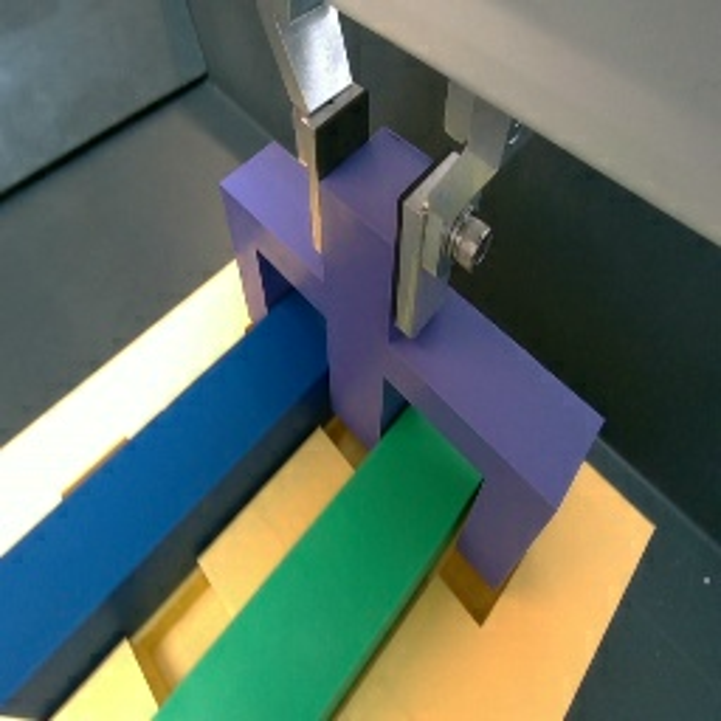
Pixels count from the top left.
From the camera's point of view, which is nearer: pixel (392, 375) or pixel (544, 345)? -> pixel (392, 375)
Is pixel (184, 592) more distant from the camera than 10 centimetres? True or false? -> true
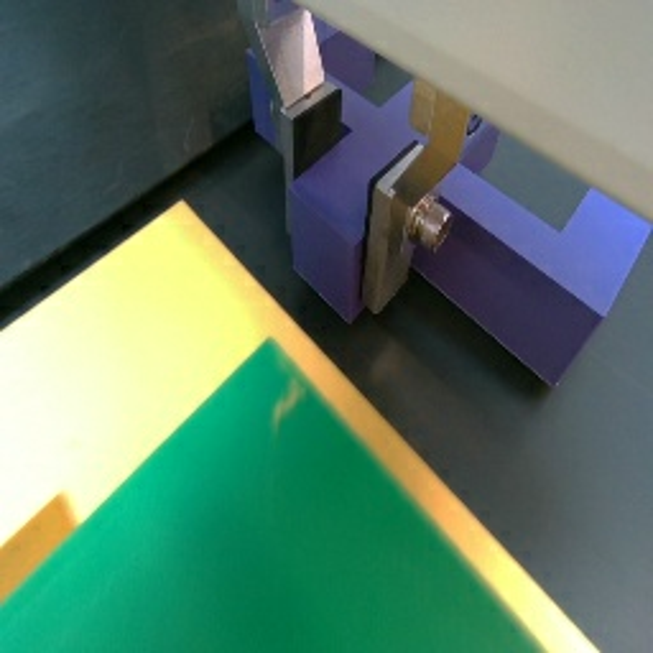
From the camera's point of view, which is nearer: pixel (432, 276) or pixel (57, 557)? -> pixel (57, 557)
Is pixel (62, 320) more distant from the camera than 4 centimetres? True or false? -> true
